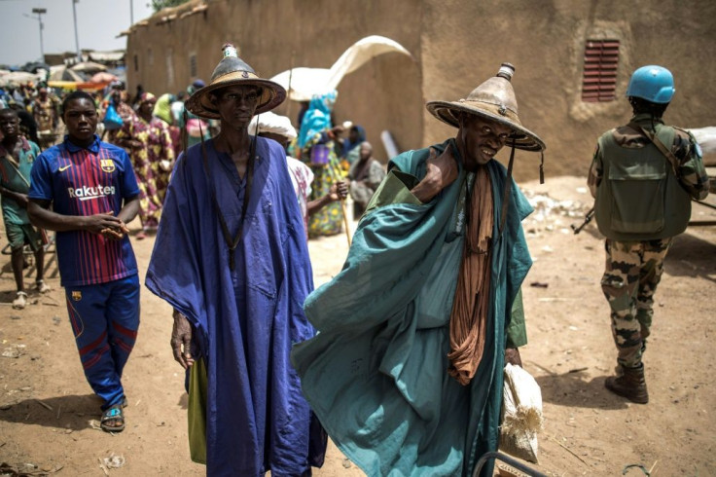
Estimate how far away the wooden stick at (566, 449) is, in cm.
380.0
